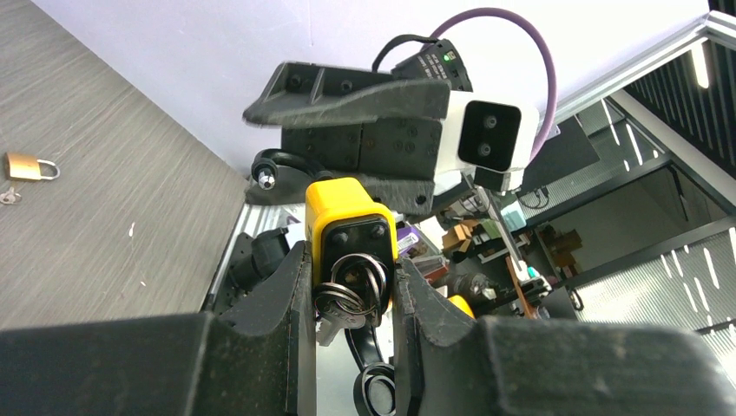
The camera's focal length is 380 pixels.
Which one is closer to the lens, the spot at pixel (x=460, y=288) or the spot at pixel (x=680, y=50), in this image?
It's the spot at pixel (x=680, y=50).
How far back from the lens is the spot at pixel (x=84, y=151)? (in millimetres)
Depth: 577 millimeters.
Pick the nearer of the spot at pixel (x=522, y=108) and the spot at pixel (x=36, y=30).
Looks like the spot at pixel (x=522, y=108).
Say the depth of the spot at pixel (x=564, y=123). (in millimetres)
950 millimeters.
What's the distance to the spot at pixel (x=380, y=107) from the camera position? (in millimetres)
Its depth is about 205 millimeters.
